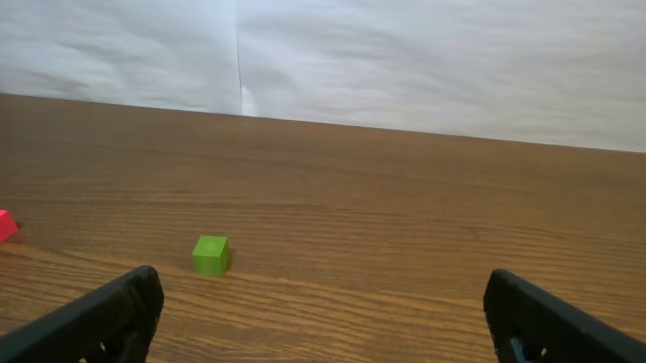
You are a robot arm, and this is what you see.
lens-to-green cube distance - 309 mm
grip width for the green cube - 32 mm
